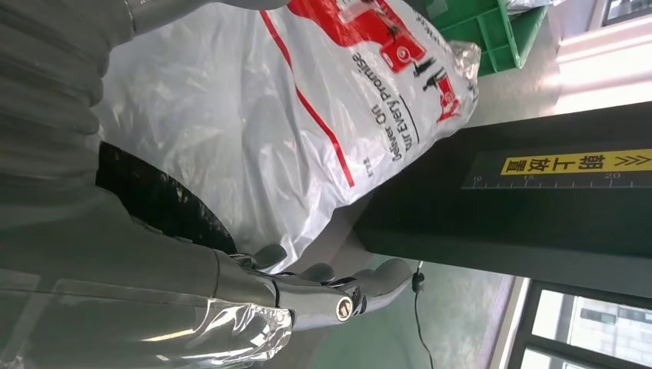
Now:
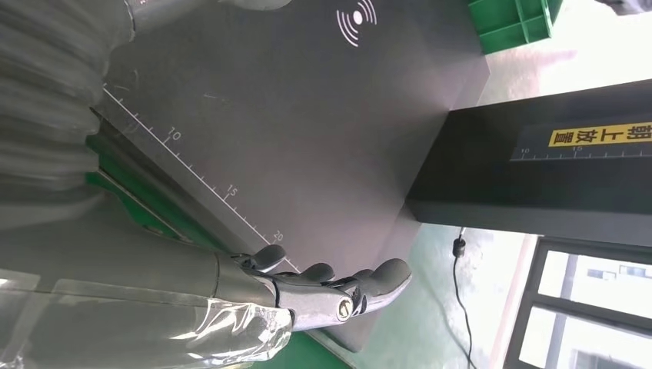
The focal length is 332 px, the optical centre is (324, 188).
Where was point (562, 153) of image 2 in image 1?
[513, 182]
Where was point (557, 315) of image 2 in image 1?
[552, 359]
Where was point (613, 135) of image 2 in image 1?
[565, 164]
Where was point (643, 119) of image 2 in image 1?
[596, 148]
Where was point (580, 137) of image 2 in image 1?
[532, 166]
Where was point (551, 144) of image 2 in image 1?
[503, 172]
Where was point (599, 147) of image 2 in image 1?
[550, 177]
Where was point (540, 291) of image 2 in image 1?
[534, 332]
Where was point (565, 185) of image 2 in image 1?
[513, 217]
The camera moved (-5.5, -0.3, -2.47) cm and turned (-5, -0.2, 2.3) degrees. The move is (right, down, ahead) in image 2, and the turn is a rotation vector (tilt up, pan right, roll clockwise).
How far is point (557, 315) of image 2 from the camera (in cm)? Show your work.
Match in image 1: (552, 359)
Lens distortion: small
Without the rotation = (552, 359) rotated by (5, 0.2, -2.3) degrees = (551, 315)
Parallax in x = 551 - 557 = -6 px, too small to triangulate
Estimated depth ~ 229.5 cm
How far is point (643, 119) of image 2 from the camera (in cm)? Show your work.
Match in image 1: (596, 148)
Lens distortion: small
Without the rotation = (596, 148) rotated by (5, 0.2, -2.3) degrees = (600, 107)
Parallax in x = 600 - 643 = -43 px
Pixels from centre = 600 - 324 = 276 px
Depth = (focal length * move right - pixels from centre * move ahead) / parallax = (332 * (-5.5) - 276 * (-2.47)) / (-43) = (-1826 - (-681.72)) / (-43) = -1144.28 / (-43) = 26.6 cm
